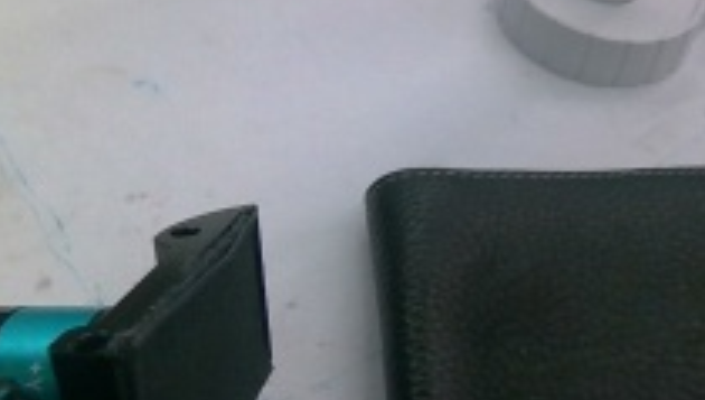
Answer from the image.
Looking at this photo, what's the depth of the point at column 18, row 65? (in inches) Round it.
Roughly 8 inches.

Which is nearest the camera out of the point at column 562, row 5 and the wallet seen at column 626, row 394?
The wallet seen at column 626, row 394 is closer to the camera.

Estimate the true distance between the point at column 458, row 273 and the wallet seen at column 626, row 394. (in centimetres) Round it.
roughly 4 centimetres

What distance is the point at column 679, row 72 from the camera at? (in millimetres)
Somewhere near 200 millimetres.

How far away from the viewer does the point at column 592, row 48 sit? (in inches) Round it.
The camera is 8 inches from the point at column 592, row 48.

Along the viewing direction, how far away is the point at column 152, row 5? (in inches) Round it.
It's 8 inches away.

